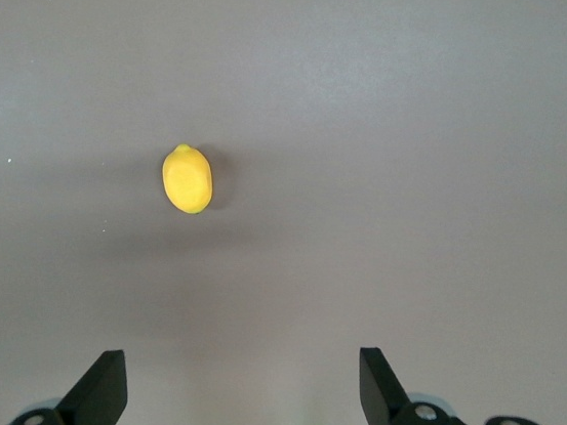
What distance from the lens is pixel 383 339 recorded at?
615 millimetres

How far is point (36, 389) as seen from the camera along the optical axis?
632mm

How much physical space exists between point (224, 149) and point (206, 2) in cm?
18.3

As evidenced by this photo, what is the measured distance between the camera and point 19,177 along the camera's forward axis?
54.1 cm

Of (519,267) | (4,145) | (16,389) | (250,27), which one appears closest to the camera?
(250,27)

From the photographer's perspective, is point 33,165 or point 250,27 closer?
point 250,27

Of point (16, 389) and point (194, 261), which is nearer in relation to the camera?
point (194, 261)

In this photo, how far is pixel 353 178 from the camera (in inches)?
21.62

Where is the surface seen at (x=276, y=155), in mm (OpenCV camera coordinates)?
(-10, -78, 539)

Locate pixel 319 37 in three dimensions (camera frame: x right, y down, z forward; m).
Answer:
(0.045, -0.221, 0.501)

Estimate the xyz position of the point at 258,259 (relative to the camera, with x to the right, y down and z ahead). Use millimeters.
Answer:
(-36, 69, 578)

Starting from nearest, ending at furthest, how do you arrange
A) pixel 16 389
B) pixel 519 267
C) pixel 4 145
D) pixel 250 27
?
pixel 250 27
pixel 4 145
pixel 519 267
pixel 16 389

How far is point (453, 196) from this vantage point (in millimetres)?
557

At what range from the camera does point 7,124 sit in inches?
20.54

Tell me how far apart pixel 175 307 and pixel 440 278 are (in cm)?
39.7

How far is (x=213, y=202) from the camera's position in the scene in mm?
555

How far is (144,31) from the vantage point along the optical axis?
49.5 cm

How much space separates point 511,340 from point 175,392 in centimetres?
53.4

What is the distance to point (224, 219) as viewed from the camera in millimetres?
562

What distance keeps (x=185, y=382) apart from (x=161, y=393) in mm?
46

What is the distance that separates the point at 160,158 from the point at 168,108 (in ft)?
0.225

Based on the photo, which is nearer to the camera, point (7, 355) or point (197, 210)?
point (197, 210)

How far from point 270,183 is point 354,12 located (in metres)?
0.241
